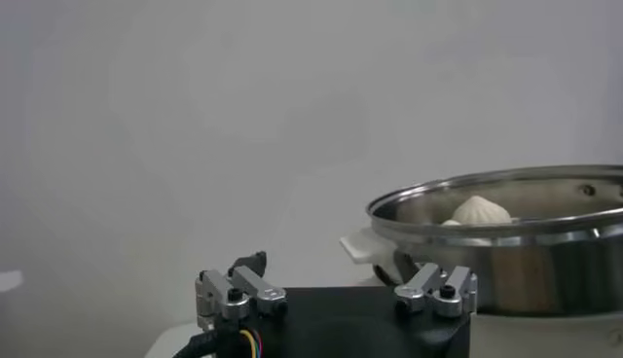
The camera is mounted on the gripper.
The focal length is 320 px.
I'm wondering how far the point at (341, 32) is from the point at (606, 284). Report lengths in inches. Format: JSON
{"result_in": 22.5}
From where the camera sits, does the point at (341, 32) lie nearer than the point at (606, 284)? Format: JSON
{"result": false}
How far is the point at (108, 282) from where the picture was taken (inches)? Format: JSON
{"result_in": 24.9}
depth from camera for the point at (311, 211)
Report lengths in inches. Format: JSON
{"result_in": 26.3}
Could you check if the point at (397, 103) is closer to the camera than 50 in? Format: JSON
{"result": true}
